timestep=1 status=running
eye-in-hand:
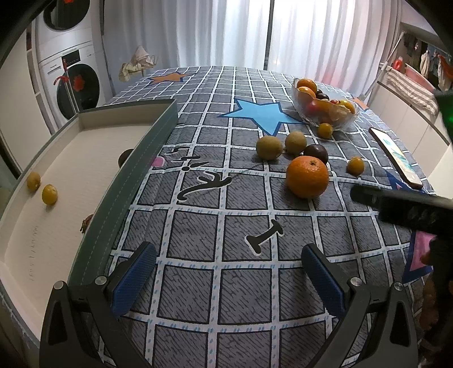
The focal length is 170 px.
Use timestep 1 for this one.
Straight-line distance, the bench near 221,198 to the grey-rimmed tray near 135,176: 7.7 centimetres.
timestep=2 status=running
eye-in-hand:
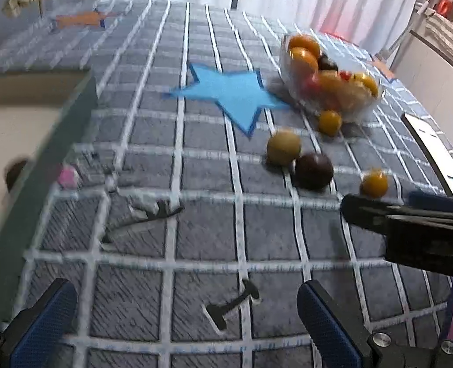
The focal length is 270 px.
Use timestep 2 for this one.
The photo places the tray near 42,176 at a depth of 12.4 centimetres.
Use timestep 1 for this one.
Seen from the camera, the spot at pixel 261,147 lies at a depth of 16.6 centimetres.
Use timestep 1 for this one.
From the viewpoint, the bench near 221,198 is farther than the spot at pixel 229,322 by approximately 5.8 centimetres.
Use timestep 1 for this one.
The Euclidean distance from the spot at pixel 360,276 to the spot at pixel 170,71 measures 66.4 centimetres.
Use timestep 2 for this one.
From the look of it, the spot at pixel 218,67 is 28.8 centimetres from the camera.
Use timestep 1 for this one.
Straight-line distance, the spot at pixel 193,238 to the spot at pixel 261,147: 10.6 centimetres.
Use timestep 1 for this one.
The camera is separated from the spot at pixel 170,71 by 45.4 centimetres.
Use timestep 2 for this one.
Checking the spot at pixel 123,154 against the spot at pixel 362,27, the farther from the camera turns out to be the spot at pixel 362,27.
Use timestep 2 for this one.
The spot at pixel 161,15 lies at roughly 40.6 centimetres from the camera.
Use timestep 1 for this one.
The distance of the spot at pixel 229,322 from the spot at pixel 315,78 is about 182.8 centimetres.
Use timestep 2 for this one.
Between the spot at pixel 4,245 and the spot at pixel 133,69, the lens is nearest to the spot at pixel 4,245.
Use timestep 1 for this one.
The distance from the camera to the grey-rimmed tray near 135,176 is 13.6 centimetres.
